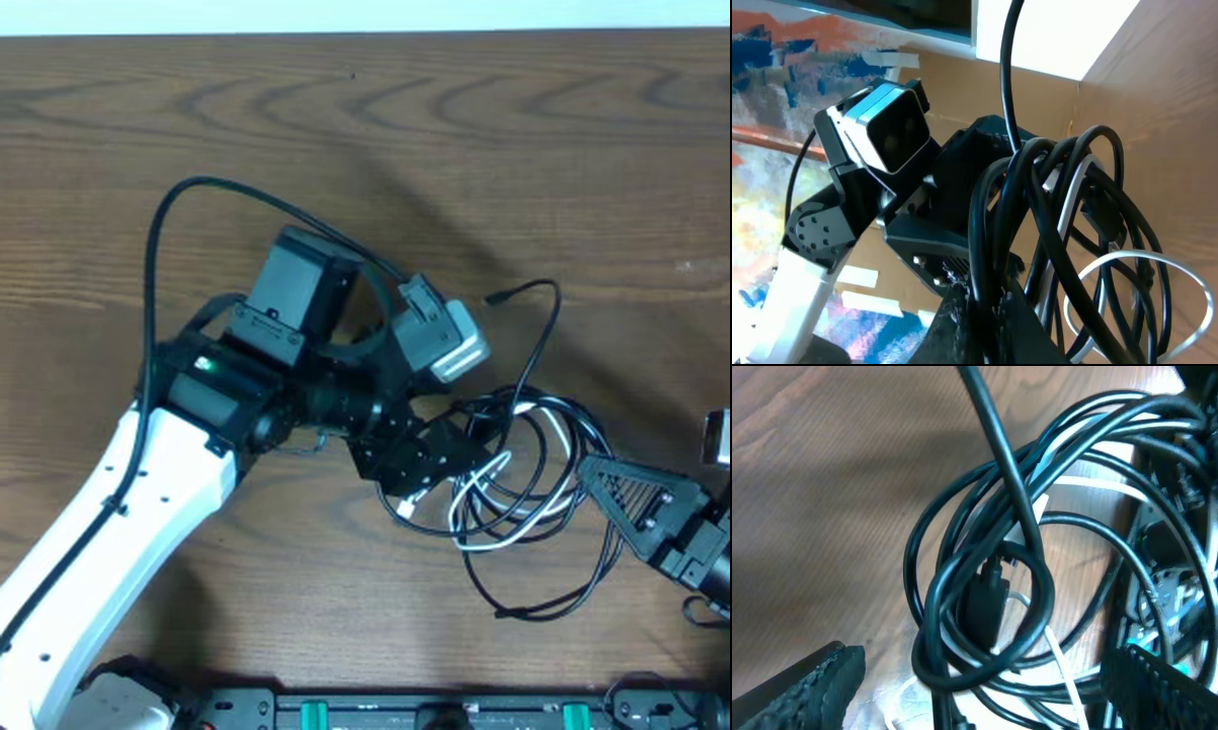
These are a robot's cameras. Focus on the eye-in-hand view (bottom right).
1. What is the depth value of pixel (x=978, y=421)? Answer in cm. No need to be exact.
Approx. 39 cm
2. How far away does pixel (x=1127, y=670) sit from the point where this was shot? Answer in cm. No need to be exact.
Approx. 9 cm
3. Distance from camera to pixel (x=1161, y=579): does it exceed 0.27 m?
Yes
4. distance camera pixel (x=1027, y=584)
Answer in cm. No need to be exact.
Approx. 34 cm
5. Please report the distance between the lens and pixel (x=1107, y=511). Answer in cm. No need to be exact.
Approx. 42 cm
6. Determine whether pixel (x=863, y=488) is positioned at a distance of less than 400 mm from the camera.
Yes
